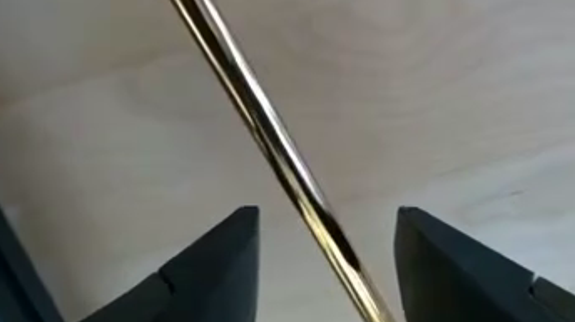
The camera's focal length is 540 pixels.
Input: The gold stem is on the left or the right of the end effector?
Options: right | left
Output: right
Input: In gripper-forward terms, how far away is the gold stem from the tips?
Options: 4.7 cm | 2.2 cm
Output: 2.2 cm
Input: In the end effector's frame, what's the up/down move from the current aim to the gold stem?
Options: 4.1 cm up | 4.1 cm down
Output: 4.1 cm down
